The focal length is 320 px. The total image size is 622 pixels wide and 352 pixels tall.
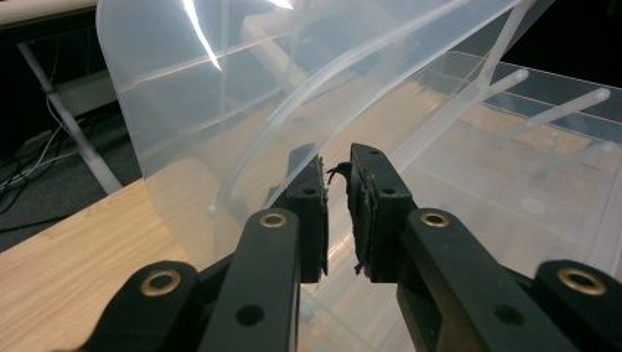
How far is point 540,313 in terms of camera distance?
1.95 inches

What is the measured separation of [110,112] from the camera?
186.4 centimetres

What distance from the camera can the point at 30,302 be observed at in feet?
1.086

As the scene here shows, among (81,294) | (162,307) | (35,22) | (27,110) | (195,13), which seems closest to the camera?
(162,307)

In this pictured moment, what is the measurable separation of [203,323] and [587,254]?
42.8cm

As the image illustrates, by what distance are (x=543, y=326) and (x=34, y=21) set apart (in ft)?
3.711

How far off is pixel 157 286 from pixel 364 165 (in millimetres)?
65

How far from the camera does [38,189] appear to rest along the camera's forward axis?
4.626 ft

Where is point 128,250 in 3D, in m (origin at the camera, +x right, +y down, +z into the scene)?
(-0.215, 0.089, 0.375)

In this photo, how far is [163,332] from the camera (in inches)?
1.92

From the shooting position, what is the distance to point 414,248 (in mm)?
72

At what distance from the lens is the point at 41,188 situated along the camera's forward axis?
142.0 cm

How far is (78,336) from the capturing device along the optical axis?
302mm

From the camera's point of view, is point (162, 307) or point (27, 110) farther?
point (27, 110)

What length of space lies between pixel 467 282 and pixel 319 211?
0.129 feet

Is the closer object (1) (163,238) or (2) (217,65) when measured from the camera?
(2) (217,65)

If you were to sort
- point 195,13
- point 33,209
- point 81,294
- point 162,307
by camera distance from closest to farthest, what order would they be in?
point 162,307
point 195,13
point 81,294
point 33,209

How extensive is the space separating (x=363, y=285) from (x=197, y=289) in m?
0.290

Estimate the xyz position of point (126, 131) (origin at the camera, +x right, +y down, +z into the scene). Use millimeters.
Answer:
(-1006, -242, 1739)

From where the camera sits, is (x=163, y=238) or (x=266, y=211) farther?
(x=163, y=238)

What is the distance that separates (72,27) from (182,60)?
1005 millimetres

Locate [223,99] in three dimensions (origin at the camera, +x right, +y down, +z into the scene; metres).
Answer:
(-0.033, -0.029, 0.122)

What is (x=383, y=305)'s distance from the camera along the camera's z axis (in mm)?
309
